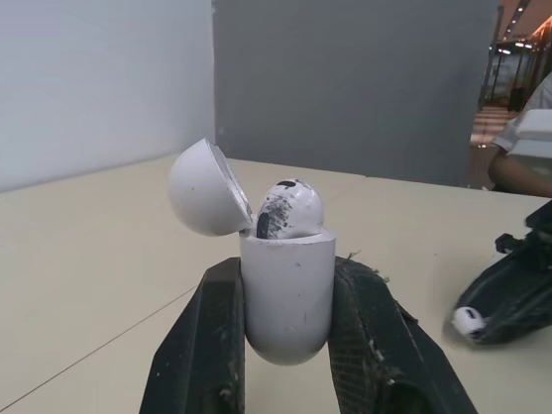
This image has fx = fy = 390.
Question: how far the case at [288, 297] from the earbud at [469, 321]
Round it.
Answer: roughly 20 centimeters

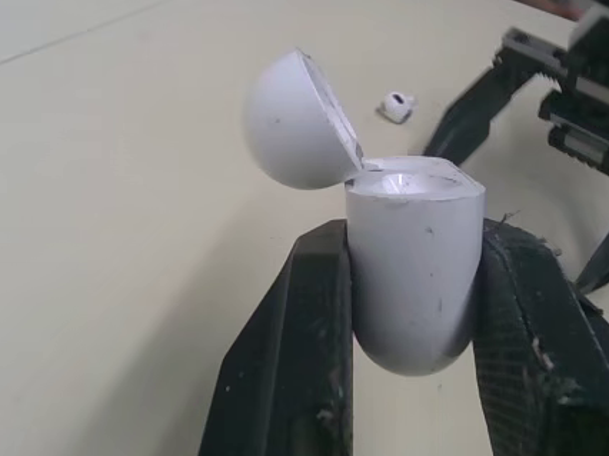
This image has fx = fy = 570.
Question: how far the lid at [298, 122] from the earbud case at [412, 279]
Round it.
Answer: roughly 3 centimeters

